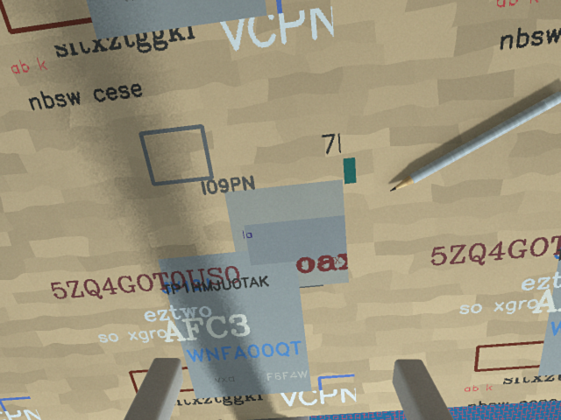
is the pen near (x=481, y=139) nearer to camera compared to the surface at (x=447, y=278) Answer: yes
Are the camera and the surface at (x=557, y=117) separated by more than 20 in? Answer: no
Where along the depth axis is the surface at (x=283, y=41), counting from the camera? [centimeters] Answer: 25.8
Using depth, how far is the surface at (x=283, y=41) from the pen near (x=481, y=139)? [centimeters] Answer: 16.7
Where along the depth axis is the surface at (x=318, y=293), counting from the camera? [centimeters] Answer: 33.4
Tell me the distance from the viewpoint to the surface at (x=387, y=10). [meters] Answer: 0.249
